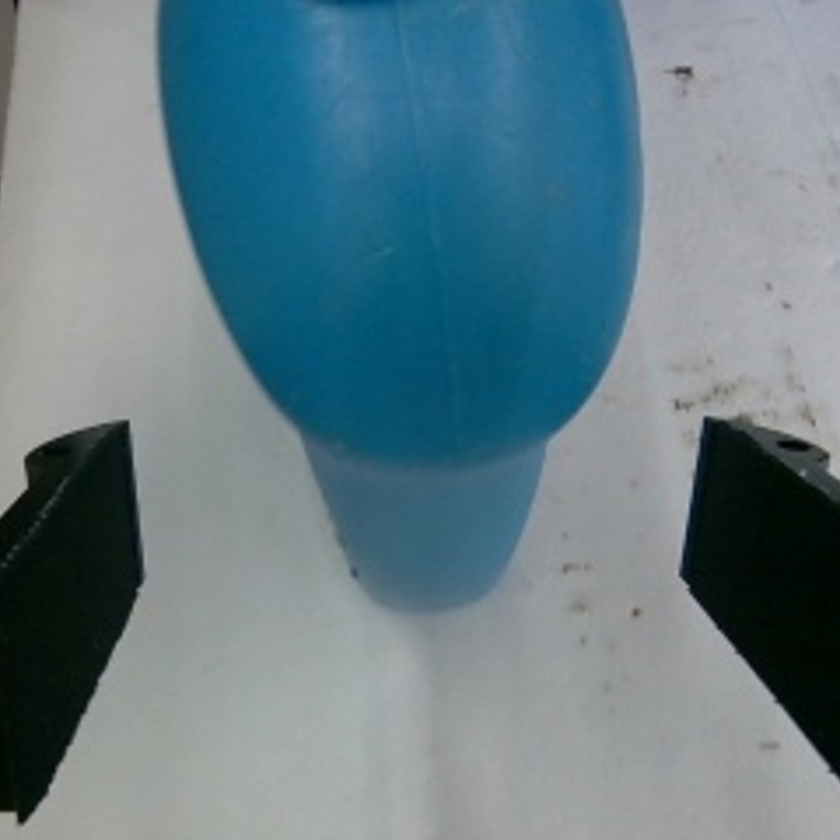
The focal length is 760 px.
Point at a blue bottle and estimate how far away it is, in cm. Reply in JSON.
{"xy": [400, 131], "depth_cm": 7.0}
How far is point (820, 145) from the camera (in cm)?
25.7
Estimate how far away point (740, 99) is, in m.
0.267
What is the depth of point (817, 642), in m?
0.079
